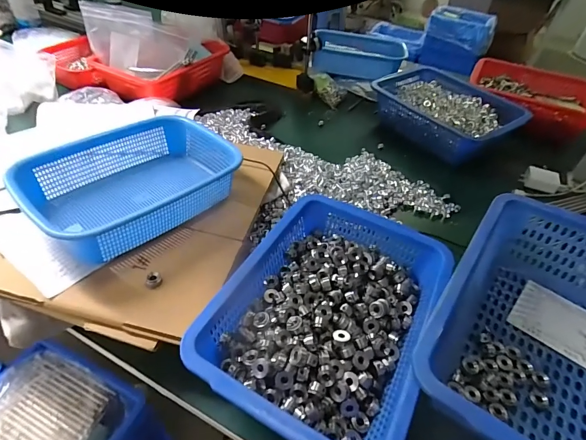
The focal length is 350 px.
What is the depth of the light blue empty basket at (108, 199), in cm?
53.0
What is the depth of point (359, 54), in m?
1.00
